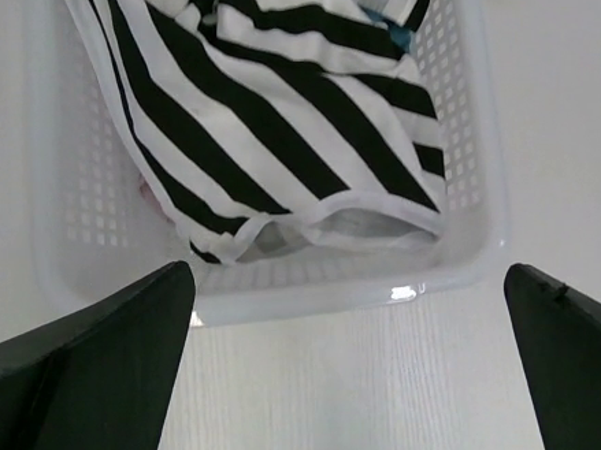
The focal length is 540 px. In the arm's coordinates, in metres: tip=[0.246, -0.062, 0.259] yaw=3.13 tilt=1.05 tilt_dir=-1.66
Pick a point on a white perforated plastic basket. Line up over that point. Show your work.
White perforated plastic basket: at (101, 238)
Spot straight below the gripper: (320, 292)
Error right in the picture ≈ -0.135 m
Error up in the picture ≈ 0.032 m
Picture right, in the arm's axes = (cos(yaw), sin(yaw)) = (cos(3.13), sin(3.13)) = (-1.000, 0.012)
Picture up, in the arm's axes = (-sin(yaw), cos(yaw)) = (-0.012, -1.000)
Move = error right × picture right + error up × picture up = -0.135 × (-1.000, 0.012) + 0.032 × (-0.012, -1.000) = (0.135, -0.034) m
Goal = tip + move = (0.246, -0.062) + (0.135, -0.034) = (0.381, -0.096) m
Length of the move = √(0.135² + (-0.034)²) = 0.139 m
Lined up already (within 0.02 m)? 0.139 ≥ 0.02, so no
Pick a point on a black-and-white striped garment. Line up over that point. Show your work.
Black-and-white striped garment: at (274, 121)
Spot straight below the gripper: (320, 292)
Error right in the picture ≈ -0.028 m
Error up in the picture ≈ 0.098 m
Picture right, in the arm's axes = (cos(yaw), sin(yaw)) = (cos(3.13), sin(3.13)) = (-1.000, 0.012)
Picture up, in the arm's axes = (-sin(yaw), cos(yaw)) = (-0.012, -1.000)
Move = error right × picture right + error up × picture up = -0.028 × (-1.000, 0.012) + 0.098 × (-0.012, -1.000) = (0.027, -0.098) m
Goal = tip + move = (0.246, -0.062) + (0.027, -0.098) = (0.273, -0.160) m
Length of the move = √(0.027² + (-0.098)²) = 0.102 m
Lined up already (within 0.02 m)? 0.102 ≥ 0.02, so no
